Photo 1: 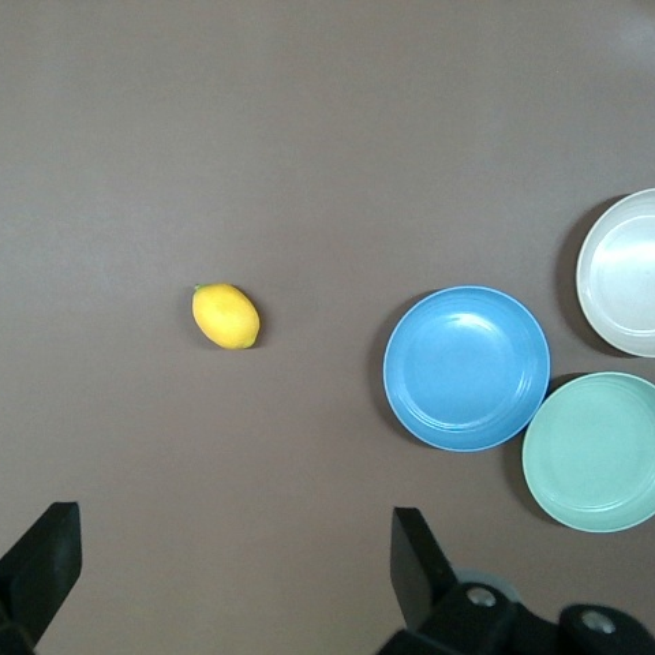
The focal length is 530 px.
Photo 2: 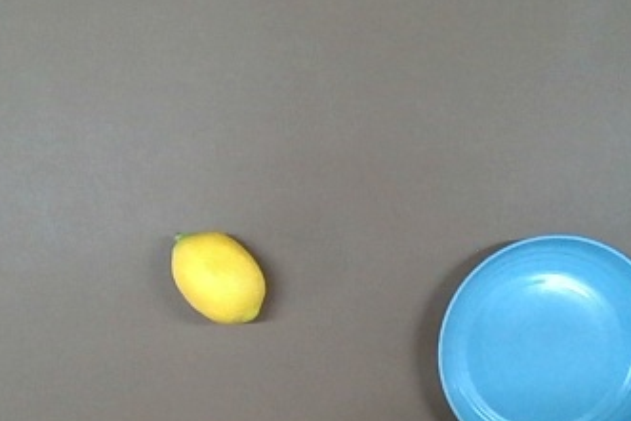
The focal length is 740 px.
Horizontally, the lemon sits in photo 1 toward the left.
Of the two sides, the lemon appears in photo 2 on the left.
